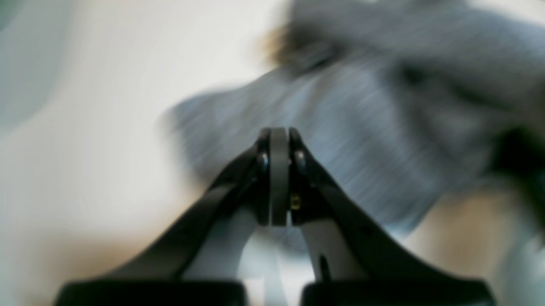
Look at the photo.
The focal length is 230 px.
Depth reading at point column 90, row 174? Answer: 190 mm.
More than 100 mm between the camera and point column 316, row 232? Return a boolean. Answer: False
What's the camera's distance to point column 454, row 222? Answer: 167 mm.
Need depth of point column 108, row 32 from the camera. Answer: 253 mm.
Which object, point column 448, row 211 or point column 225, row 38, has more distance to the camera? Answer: Point column 225, row 38.
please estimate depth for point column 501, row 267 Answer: 156 mm.
